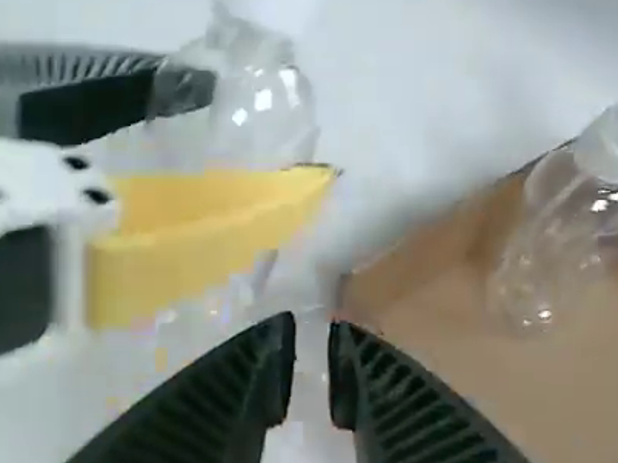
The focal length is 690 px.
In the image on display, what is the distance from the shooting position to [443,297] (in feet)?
1.10

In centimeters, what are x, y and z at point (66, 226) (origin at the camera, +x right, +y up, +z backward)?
(-4.5, 0.1, -13.3)

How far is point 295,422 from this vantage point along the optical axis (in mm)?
303

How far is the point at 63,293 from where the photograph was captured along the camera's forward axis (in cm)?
14.1

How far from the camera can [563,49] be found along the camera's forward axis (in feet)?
1.49

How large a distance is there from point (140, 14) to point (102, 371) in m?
0.25

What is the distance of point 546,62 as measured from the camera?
1.463 ft

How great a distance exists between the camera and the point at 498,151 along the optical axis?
40.3 centimetres

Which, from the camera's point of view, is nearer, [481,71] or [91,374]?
[91,374]

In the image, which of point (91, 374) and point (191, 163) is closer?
point (191, 163)

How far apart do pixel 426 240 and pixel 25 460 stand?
19.0cm

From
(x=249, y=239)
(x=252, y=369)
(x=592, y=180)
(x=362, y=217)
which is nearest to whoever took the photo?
(x=252, y=369)

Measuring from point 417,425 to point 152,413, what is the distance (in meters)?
0.04

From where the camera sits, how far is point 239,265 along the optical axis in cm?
17.0

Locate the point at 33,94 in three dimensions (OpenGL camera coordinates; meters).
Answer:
(-0.068, 0.034, -0.176)

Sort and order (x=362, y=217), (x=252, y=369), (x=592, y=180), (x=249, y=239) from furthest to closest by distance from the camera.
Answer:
(x=362, y=217), (x=592, y=180), (x=249, y=239), (x=252, y=369)

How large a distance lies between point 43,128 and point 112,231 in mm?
56

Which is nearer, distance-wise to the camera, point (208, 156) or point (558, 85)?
point (208, 156)

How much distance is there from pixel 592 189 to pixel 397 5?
264 mm

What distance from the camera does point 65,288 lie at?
0.461 ft

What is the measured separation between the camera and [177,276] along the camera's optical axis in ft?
0.50

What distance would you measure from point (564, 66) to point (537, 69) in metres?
0.02

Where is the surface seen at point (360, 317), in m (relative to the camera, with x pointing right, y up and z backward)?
(0.023, -0.039, -0.315)
